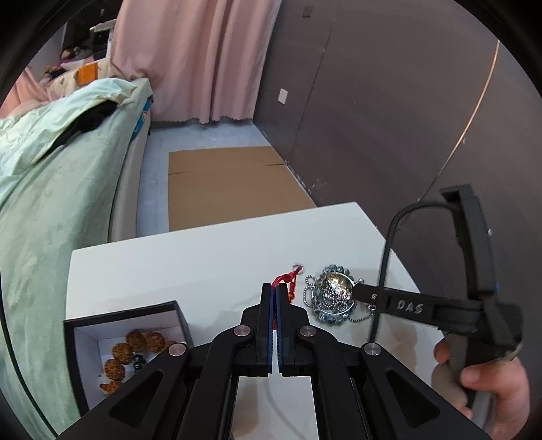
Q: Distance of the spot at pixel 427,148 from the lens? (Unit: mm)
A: Approximately 455 mm.
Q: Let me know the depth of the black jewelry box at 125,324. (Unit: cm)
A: 12.1 cm.
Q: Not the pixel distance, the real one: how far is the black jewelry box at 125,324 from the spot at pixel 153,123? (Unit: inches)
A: Close to 65.8 in.
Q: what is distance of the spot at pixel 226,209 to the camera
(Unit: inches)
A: I'd estimate 35.1 in.
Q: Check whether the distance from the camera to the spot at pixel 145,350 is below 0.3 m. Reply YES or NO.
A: YES
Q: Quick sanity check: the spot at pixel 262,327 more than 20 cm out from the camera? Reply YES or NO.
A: NO
